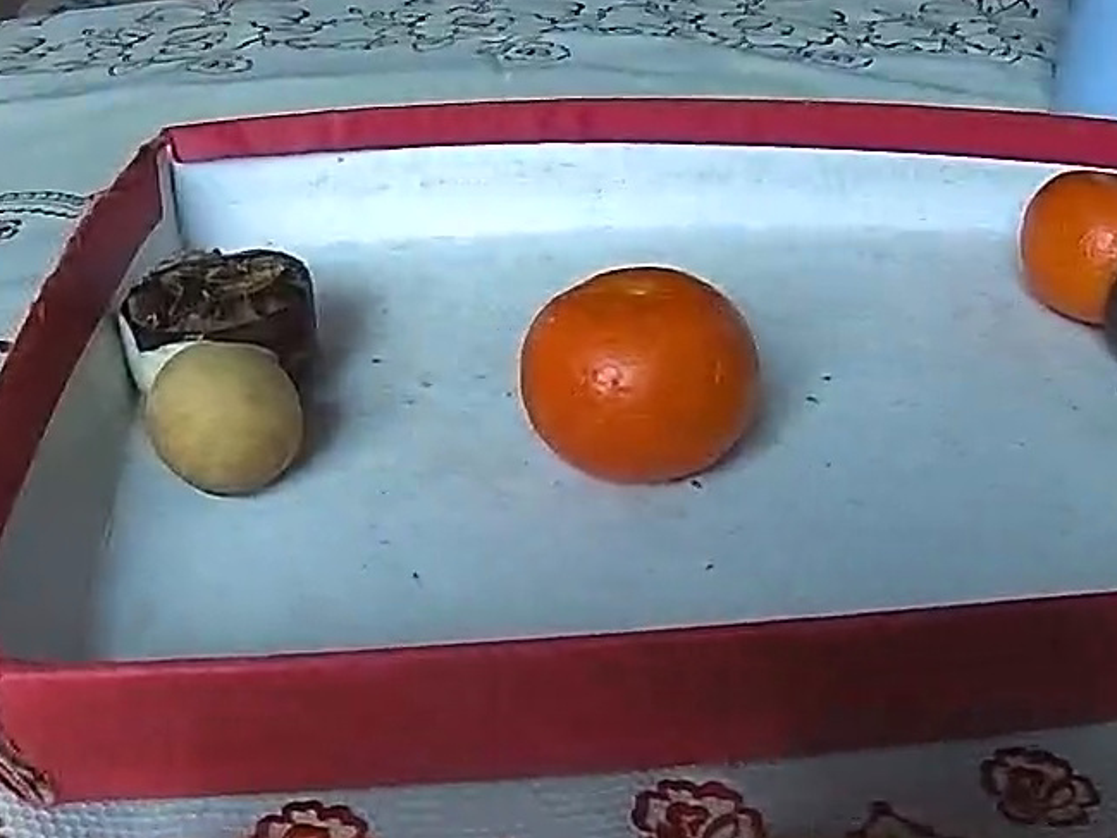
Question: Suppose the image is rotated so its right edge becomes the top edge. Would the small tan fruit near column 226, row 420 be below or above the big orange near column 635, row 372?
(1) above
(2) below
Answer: (2) below

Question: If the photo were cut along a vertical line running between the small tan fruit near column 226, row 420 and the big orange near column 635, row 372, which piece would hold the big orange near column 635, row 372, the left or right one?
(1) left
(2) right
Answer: (2) right

